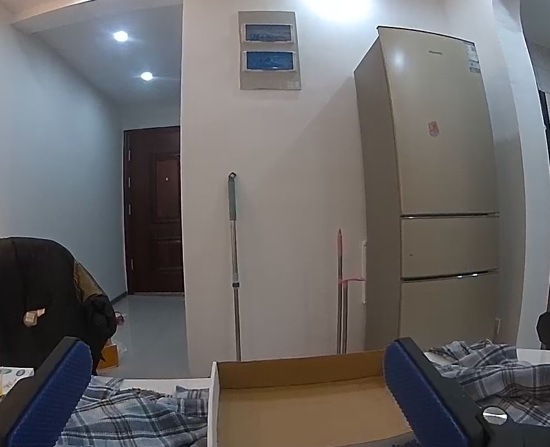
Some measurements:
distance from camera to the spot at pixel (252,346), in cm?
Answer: about 173.0 cm
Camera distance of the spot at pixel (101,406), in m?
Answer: about 0.313 m
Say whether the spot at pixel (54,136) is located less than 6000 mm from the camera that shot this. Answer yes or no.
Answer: yes
